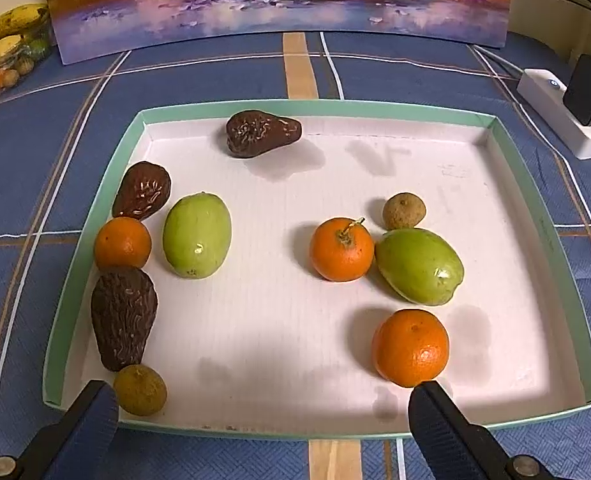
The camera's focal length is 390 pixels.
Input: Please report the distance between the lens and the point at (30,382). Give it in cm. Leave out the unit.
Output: 18.4
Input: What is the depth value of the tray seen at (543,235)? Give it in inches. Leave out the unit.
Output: 8.9
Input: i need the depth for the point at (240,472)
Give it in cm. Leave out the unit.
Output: 16.3
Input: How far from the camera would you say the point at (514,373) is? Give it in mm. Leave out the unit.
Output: 191
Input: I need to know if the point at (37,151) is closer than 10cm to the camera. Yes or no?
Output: no
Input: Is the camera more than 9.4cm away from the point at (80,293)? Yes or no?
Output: yes
